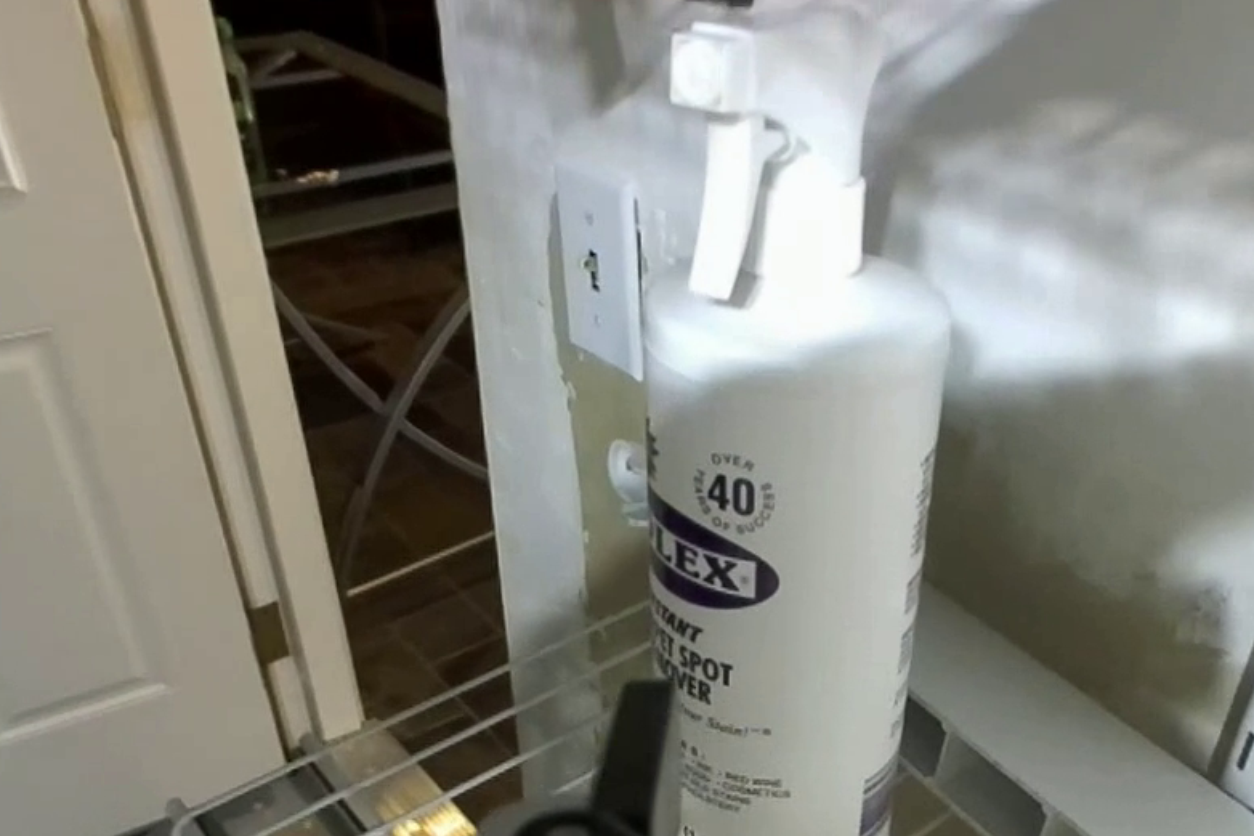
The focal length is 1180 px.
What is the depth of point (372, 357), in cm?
253.8
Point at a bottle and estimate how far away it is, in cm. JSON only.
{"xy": [796, 331], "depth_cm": 27.8}
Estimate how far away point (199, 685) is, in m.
1.622
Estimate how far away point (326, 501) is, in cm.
204.9
